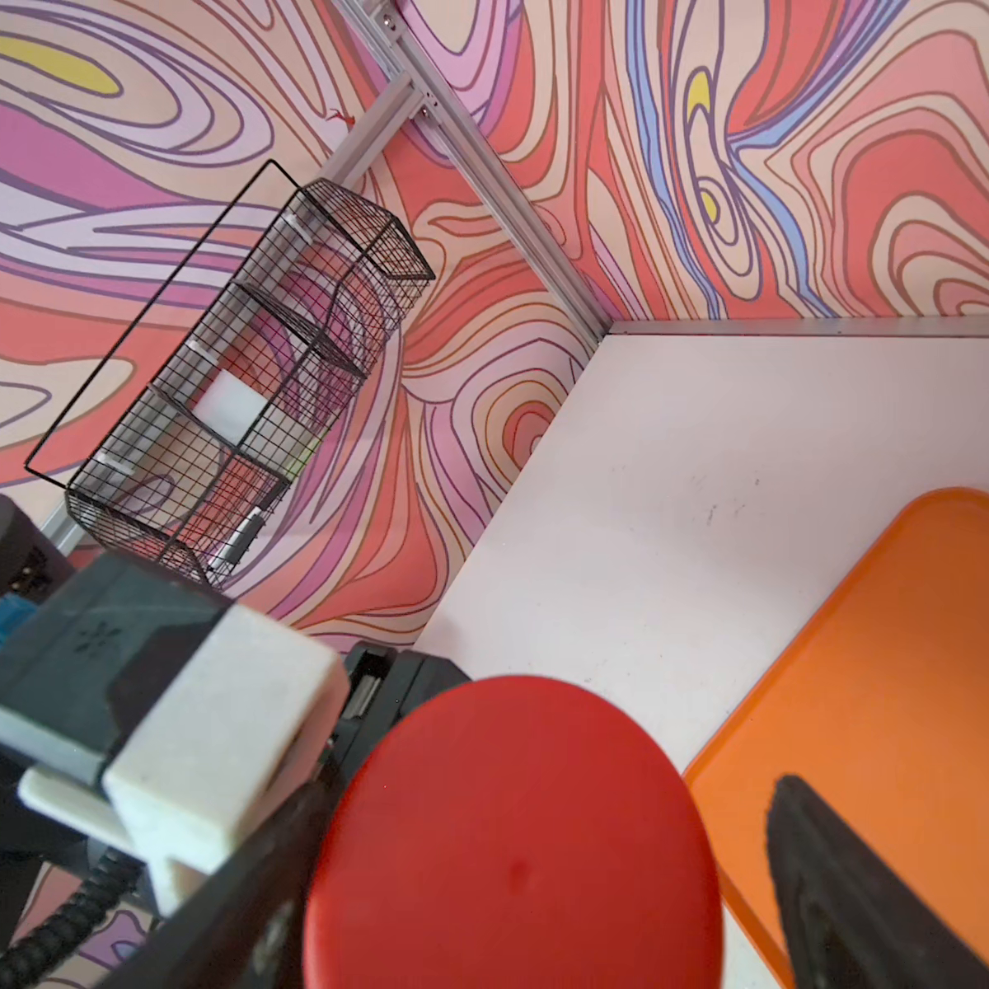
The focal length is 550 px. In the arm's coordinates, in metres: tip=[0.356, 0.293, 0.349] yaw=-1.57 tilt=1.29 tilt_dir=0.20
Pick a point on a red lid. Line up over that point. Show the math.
Red lid: pixel (517, 860)
Spot straight below the gripper: (557, 809)
Gap right in the picture ≈ 0.003 m
Gap up in the picture ≈ -0.010 m
Picture right, in the arm's axes = (cos(yaw), sin(yaw)) = (cos(-1.57), sin(-1.57)) = (0.001, -1.000)
Picture up, in the arm's axes = (-sin(yaw), cos(yaw)) = (1.000, 0.001)
Move = gap right × picture right + gap up × picture up = 0.003 × (0.001, -1.000) + (-0.010) × (1.000, 0.001) = (-0.010, -0.003) m
New position = tip + move = (0.356, 0.293) + (-0.010, -0.003) = (0.346, 0.290) m
Length of the move = √((-0.010)² + (-0.003)²) = 0.010 m
Lined up to begin with (within 0.02 m)? 0.010 < 0.02, so yes
